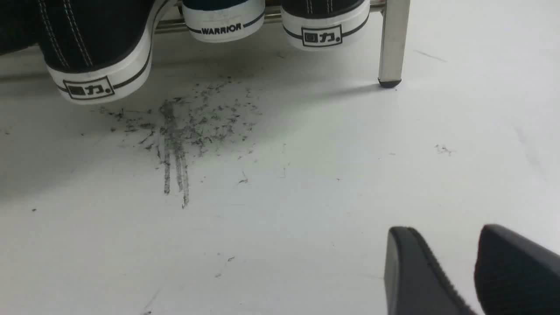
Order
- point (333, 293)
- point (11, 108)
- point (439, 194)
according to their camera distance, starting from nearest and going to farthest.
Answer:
point (333, 293) < point (439, 194) < point (11, 108)

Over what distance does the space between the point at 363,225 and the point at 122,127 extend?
0.244m

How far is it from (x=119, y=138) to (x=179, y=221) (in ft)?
0.419

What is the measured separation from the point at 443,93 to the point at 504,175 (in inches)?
4.29

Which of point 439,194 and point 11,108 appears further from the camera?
point 11,108

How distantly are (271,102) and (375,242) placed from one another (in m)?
0.183

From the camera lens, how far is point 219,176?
315mm

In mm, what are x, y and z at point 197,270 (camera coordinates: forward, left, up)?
(254, 58, -67)

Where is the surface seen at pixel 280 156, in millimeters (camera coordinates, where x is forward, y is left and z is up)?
(326, 6, 7)

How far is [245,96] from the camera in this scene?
1.299ft

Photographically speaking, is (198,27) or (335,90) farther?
(335,90)

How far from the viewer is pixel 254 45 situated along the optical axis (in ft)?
1.560

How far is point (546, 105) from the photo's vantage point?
346 mm

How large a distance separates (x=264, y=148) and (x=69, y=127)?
19.6cm

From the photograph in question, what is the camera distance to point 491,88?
371 millimetres

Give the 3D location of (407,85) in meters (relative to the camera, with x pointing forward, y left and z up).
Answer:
(0.386, -0.115, 0.077)

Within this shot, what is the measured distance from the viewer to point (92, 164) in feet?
1.114

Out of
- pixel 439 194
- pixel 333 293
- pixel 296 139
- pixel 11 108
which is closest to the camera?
pixel 333 293

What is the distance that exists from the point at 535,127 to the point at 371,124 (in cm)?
13.1

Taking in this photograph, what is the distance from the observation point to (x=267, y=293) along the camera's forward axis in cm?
23.8

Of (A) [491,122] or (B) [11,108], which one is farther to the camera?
(B) [11,108]

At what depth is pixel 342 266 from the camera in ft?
0.809

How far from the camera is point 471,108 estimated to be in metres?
0.351
